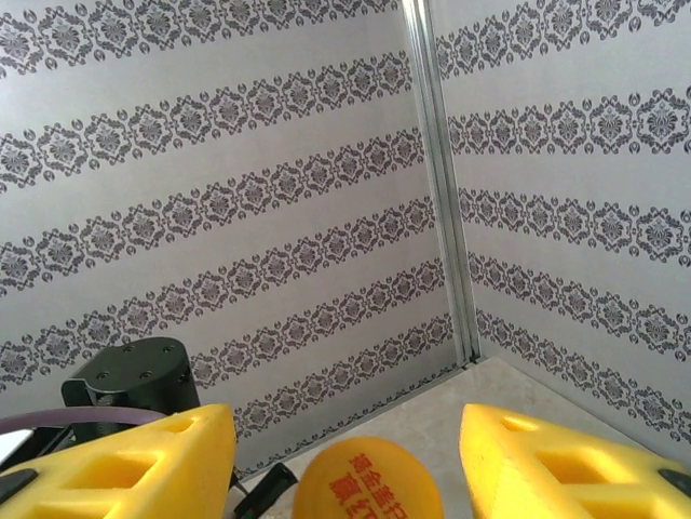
Estimate the camera's range to the spot at column 638, row 151.
[A] 0.818 metres [B] 0.504 metres [C] 2.157 metres [D] 1.328 metres
Answer: [B]
Tell me if the spot at column 215, row 250 is beyond 1.4 metres from the camera.
[A] Yes [B] No
Answer: [B]
Tell me how far into the scene the spot at column 261, row 248 sits, measured from the camera.
[A] 0.736 metres [B] 1.162 metres
Answer: [A]
Depth-wise, which is further back, the spot at column 483, row 354 or the spot at column 66, row 103?
[A] the spot at column 66, row 103 [B] the spot at column 483, row 354
Answer: [B]
